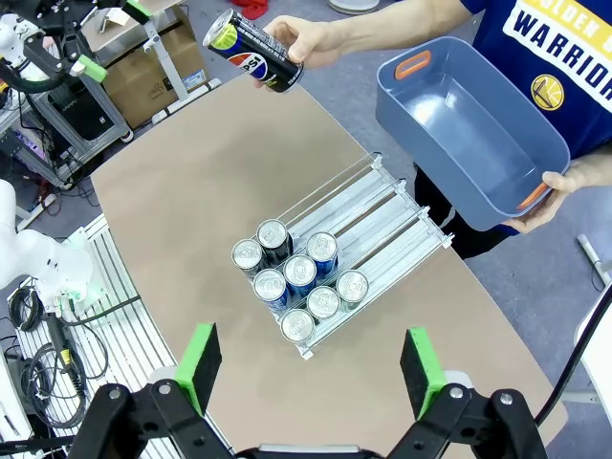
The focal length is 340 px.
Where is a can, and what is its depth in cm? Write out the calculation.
Location: (269, 282)
Edge pixels: (262, 300), (284, 279)
Apparent size = sqrt((284 - 262)**2 + (300 - 279)**2) = 30 px
Physical size ~ 4.7 cm
Distance from the camera = focal length * physical size / apparent size = 340 * 4.7 / 30 = 53.3 cm
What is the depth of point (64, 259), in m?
0.718
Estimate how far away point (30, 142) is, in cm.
161.8
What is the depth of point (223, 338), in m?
0.643
